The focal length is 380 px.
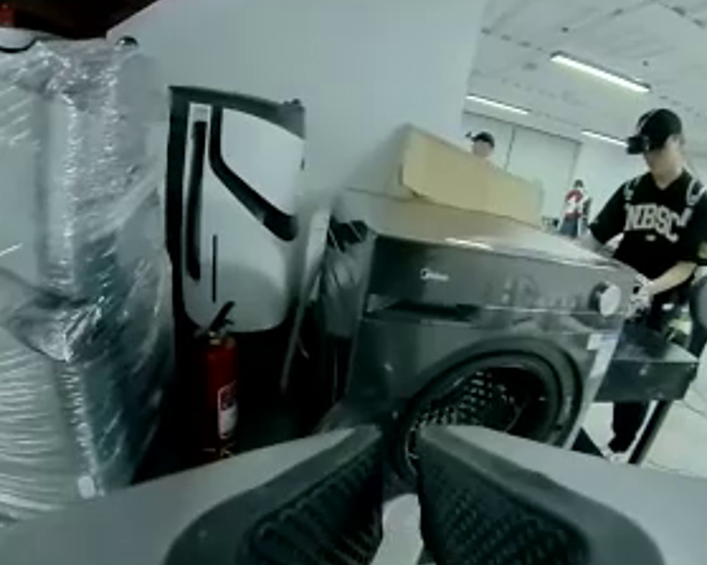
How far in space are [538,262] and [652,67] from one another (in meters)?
4.154

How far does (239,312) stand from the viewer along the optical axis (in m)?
1.330

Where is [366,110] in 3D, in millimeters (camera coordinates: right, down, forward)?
(46, -764, 1593)

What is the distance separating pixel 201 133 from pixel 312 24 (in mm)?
762

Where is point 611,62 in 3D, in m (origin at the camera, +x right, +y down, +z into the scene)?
(2.728, -2.335, 3.124)

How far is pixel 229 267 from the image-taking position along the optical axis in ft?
4.185

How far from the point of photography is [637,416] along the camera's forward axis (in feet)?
5.102

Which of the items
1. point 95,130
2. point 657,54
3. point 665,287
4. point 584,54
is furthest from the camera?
point 584,54

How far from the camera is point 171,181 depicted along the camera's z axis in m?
1.167

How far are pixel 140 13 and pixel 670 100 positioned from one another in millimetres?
5414

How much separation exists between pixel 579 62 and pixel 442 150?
2980 mm

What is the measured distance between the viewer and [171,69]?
4.833ft

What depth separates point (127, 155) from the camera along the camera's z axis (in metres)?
0.603

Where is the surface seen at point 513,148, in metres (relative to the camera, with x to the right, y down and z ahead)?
(2.361, -1.992, 5.149)

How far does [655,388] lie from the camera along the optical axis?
3.091 feet

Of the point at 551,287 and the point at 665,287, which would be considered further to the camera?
the point at 665,287

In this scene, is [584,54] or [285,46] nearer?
[285,46]

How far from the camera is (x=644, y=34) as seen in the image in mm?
2327

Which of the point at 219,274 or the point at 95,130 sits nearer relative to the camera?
the point at 95,130

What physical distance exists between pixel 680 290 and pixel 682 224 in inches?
10.44

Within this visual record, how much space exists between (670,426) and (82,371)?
9.435 feet

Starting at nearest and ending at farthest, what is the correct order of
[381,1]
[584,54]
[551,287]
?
[551,287], [381,1], [584,54]

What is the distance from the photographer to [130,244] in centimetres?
67.4
